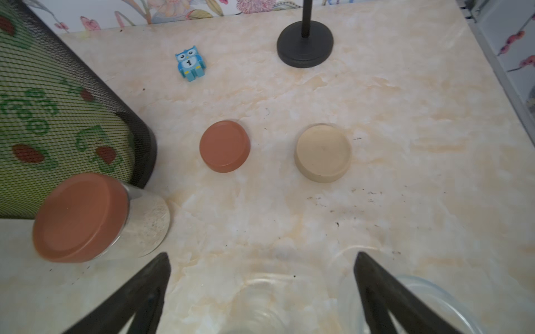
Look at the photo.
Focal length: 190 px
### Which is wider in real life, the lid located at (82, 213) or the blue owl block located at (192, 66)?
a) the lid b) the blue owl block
a

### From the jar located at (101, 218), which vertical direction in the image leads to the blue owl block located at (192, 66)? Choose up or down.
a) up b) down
a

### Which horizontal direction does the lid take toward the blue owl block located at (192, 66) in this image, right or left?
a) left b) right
b

